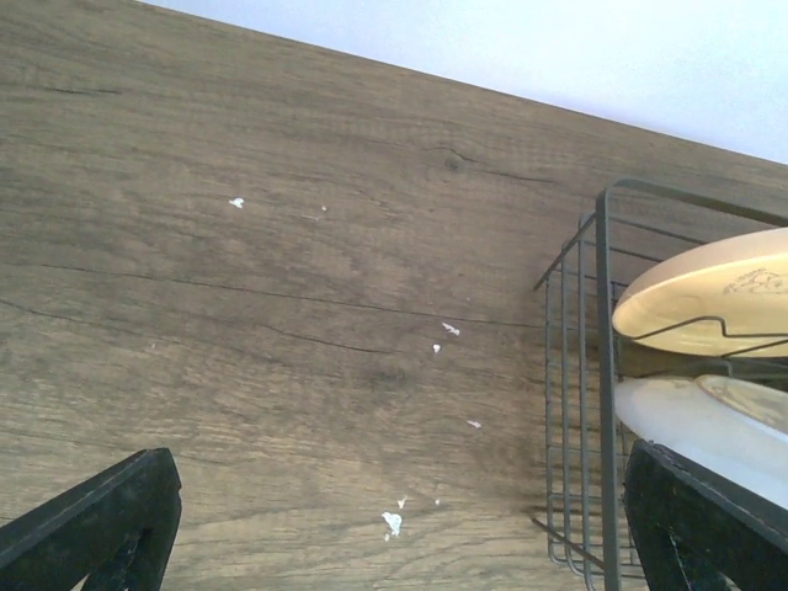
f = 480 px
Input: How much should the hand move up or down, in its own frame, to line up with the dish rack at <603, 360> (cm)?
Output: 7 centimetres down
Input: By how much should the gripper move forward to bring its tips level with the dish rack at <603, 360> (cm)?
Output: Approximately 15 centimetres
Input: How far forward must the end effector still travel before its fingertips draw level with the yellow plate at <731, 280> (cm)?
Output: Approximately 17 centimetres
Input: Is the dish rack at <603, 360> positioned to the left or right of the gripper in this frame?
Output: Right
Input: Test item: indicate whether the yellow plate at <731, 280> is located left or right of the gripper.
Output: Right
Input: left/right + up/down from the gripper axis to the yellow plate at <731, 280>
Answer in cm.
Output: 18 centimetres to the right / 3 centimetres down
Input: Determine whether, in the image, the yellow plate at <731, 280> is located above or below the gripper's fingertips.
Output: Above
